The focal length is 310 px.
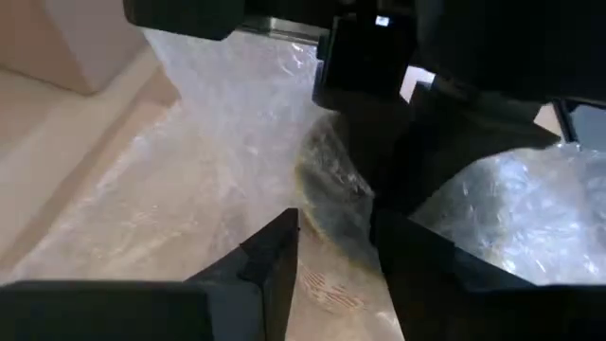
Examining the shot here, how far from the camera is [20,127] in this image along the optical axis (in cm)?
22.3

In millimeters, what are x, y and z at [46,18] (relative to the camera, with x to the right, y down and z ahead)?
(-166, -99, 195)

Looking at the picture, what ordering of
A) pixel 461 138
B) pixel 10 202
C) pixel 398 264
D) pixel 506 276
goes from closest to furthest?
pixel 506 276
pixel 398 264
pixel 461 138
pixel 10 202

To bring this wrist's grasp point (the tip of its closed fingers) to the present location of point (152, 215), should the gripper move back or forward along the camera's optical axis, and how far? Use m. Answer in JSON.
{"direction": "forward", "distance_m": 0.092}

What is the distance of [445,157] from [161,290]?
11.0 cm

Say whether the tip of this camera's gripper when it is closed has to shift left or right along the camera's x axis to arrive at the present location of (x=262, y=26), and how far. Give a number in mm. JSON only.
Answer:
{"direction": "left", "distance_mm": 24}

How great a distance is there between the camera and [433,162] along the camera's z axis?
11.9 centimetres

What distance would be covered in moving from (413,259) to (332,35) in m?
0.074

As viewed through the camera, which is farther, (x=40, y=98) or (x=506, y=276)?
(x=40, y=98)

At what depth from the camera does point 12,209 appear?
0.630 feet

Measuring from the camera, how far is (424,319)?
0.071 meters

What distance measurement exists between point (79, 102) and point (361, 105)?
242mm

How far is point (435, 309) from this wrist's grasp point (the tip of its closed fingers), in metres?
0.048

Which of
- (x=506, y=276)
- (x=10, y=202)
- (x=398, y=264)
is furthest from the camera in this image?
(x=10, y=202)

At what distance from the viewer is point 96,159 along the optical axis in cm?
22.1

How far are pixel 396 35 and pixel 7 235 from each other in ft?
0.792

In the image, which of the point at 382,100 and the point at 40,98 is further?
the point at 40,98

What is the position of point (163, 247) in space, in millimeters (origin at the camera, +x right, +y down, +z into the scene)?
(-89, 47, 192)

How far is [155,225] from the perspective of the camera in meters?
0.198

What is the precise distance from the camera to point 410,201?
131 mm

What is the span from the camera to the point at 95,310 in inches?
1.42

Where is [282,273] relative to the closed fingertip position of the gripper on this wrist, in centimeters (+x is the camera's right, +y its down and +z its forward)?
(-1.6, 0.7, -3.0)

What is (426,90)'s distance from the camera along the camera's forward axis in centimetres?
11.5

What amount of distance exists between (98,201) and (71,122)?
76 mm

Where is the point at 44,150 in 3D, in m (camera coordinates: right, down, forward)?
(-0.187, -0.017, 0.218)

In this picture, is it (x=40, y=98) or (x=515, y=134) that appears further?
(x=40, y=98)

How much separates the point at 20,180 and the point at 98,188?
0.048 m
